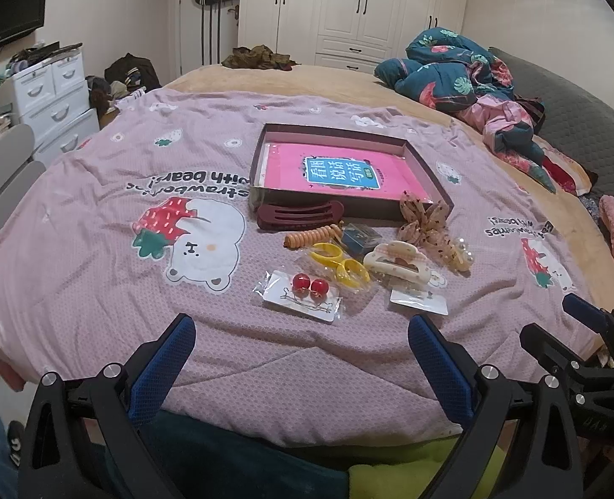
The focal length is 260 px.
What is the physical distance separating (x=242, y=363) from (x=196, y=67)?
3.575 metres

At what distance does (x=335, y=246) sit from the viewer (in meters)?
0.286

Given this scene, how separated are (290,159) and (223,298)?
292mm

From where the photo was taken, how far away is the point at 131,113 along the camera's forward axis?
1.768ft

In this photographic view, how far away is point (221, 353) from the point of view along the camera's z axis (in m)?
0.203

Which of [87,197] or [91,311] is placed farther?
[87,197]

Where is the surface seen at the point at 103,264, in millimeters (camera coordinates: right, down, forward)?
(-238, 19, 237)

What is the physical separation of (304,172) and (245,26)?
2.535 m

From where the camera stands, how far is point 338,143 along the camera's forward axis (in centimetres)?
49.5

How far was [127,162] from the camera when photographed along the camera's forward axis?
37.4cm

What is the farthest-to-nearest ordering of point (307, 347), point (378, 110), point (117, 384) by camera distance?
1. point (378, 110)
2. point (307, 347)
3. point (117, 384)

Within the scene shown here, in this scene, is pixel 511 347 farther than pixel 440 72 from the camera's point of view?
No

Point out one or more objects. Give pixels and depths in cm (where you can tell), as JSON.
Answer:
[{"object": "white card", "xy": [417, 302], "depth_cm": 25.0}, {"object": "yellow hoops", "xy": [339, 264]}, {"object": "bed", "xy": [90, 230], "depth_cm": 26.6}, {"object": "shallow box", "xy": [433, 182], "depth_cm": 40.8}, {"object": "red cherry earrings", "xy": [314, 287], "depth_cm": 24.7}]

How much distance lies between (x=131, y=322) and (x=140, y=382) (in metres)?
0.185

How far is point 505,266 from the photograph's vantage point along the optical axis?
31.3 cm

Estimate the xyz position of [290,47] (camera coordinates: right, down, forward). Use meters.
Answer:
(-0.152, -1.993, 2.008)

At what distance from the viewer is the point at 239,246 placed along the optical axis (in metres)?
0.287

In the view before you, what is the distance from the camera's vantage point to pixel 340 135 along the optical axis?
0.486m
